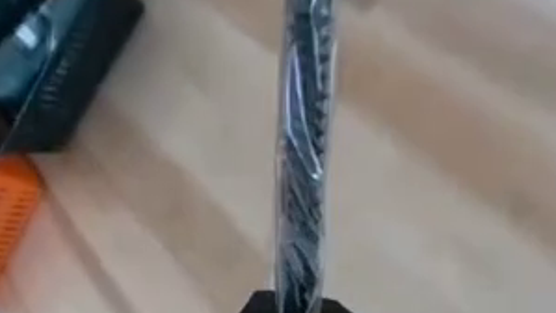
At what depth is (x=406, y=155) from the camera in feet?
0.953

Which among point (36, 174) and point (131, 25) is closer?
point (131, 25)

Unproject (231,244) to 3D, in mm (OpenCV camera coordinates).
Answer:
(-27, 50, 339)

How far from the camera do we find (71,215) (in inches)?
16.98

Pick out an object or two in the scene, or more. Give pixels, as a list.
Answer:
- clear wrapper [311, 62]

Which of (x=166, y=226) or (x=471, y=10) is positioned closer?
(x=471, y=10)

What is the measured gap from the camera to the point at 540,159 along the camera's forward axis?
10.08 inches

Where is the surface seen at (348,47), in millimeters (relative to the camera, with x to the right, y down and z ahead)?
(36, -56, 323)

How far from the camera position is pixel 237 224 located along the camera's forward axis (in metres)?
0.341

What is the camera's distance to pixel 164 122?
1.287 feet

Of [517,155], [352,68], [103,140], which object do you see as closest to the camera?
[517,155]

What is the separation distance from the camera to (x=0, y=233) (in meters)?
0.446

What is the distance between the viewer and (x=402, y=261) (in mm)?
280

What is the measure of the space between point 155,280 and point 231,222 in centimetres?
6.9

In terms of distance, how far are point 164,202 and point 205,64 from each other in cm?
9.0

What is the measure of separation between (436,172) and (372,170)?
32 mm

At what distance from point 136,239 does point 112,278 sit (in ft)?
0.111

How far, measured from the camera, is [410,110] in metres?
0.294
